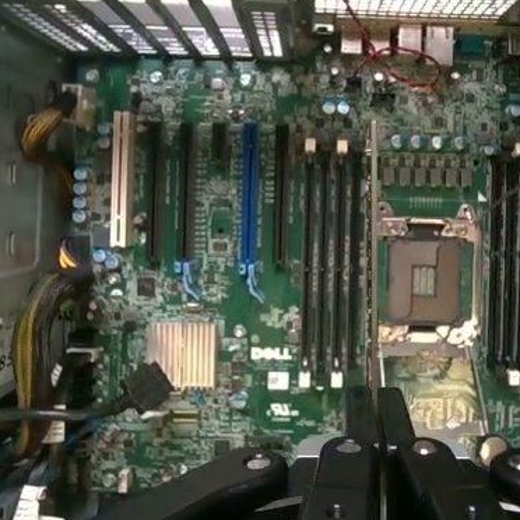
Judging by eye, the processor chip near (422, 267) is 37 centimetres from the camera.
The processor chip near (422, 267) is roughly 5 centimetres across.
